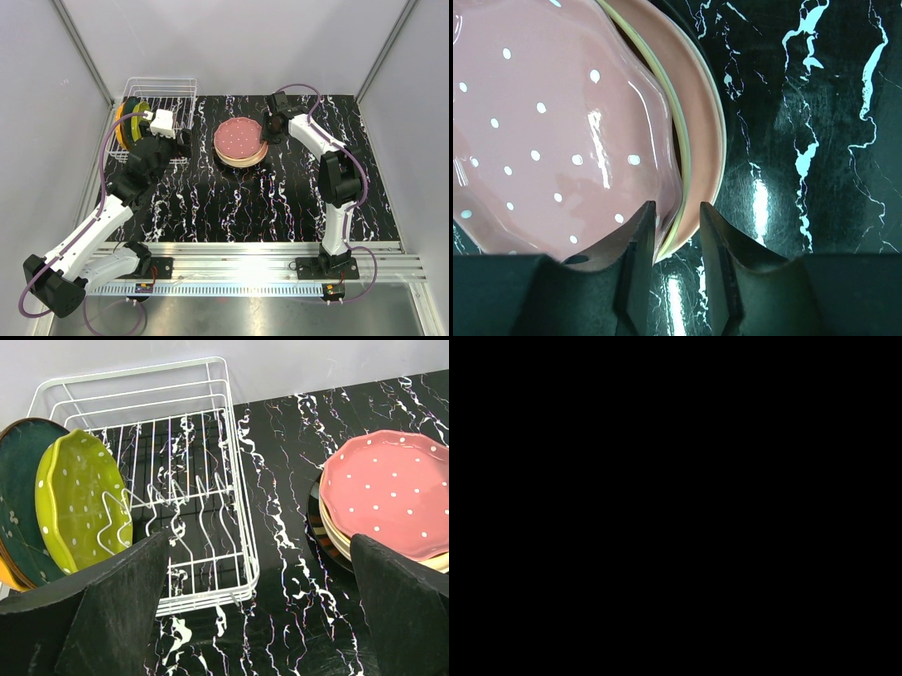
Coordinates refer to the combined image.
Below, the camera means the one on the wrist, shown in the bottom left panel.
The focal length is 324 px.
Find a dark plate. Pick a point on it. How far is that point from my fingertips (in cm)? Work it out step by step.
Where the fingertips would meet: at (262, 544), depth ≈ 14.9 cm
Dark plate: at (18, 500), depth ≈ 33.1 cm
Ahead = object depth − fingertip depth = 33.1 − 14.9 = 18.2 cm
Right of the fingertips ≈ -25.4 cm
Down from the fingertips ≈ -2.1 cm
Total distance = √(ahead² + right² + down²) = √(18.2² + (-25.4)² + (-2.1)²) = 31.3 cm
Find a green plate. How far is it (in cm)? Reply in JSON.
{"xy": [79, 500], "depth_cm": 37.3}
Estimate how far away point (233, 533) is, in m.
0.486
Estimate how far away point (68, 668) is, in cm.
7.1
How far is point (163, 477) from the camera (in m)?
0.549
